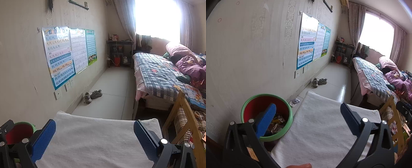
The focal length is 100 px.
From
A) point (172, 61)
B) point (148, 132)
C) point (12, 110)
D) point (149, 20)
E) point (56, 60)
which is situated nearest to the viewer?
point (148, 132)

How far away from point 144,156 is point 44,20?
107.9 cm

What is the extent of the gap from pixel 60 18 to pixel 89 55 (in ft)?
2.667

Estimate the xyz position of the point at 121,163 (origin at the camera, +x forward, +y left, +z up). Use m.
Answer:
(0.246, -0.071, -0.266)

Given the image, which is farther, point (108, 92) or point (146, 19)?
point (146, 19)

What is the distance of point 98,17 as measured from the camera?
170.3 cm

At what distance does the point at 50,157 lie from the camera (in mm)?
249

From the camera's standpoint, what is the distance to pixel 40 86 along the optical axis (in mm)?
661

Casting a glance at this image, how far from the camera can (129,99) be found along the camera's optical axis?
1.308 meters

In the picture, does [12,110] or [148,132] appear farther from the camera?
[12,110]

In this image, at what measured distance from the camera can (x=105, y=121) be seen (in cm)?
42.9

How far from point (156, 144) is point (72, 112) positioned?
3.873ft

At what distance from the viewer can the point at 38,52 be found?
0.597 meters

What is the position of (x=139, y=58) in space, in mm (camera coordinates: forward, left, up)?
(1529, -621, 437)

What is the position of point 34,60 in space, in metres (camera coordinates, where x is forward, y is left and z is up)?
(0.579, 0.503, 0.195)

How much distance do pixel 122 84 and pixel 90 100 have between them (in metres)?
0.698

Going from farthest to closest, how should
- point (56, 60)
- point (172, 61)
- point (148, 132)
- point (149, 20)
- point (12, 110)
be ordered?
1. point (149, 20)
2. point (172, 61)
3. point (56, 60)
4. point (12, 110)
5. point (148, 132)

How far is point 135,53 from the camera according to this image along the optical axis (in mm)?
2390

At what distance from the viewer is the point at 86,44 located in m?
1.370

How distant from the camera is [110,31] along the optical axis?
2.545 metres

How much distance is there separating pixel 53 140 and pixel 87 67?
48.61 inches

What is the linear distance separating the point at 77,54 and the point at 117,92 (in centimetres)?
80.8
